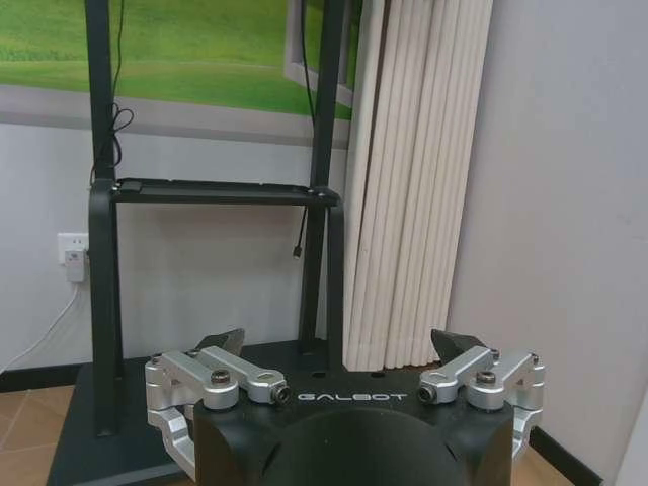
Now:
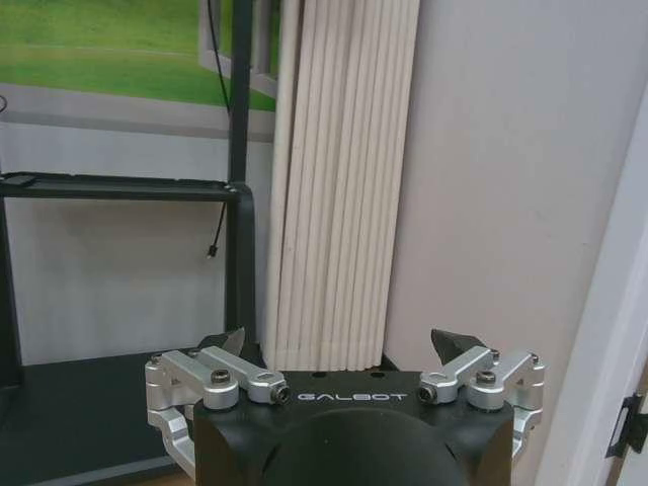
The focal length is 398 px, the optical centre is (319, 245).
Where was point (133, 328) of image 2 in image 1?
[214, 324]
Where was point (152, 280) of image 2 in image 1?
[233, 279]
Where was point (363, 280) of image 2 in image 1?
[430, 279]
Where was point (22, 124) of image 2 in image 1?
[127, 133]
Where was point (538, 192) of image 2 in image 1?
[621, 196]
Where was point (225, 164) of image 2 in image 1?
[307, 169]
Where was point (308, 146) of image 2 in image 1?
[387, 152]
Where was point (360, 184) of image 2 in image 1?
[431, 188]
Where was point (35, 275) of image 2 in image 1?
[131, 275]
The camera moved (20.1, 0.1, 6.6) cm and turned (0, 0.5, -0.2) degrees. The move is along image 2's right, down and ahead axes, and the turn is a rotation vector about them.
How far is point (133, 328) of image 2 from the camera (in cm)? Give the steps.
In image 1: (214, 324)
Lens distortion: small
Corrected for the turn = (214, 324) rotated by (0, -0.5, 0.2) degrees = (210, 324)
Parallax in x = 210 - 133 = 77 px
Pixels from centre = 210 - 319 = -109 px
Depth = (focal length * move right - pixels from centre * move ahead) / parallax = (398 * 20.1 - (-109) * 6.6) / 77 = (7999.8 - (-719.4)) / 77 = 8719.2 / 77 = 113.2 cm
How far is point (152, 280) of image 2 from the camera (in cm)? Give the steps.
In image 1: (233, 279)
Lens distortion: small
Corrected for the turn = (233, 279) rotated by (0, -0.5, 0.2) degrees = (229, 279)
Parallax in x = 229 - 152 = 77 px
Pixels from centre = 229 - 319 = -90 px
Depth = (focal length * move right - pixels from centre * move ahead) / parallax = (398 * 20.1 - (-90) * 6.6) / 77 = (7999.8 - (-594)) / 77 = 8593.8 / 77 = 111.6 cm
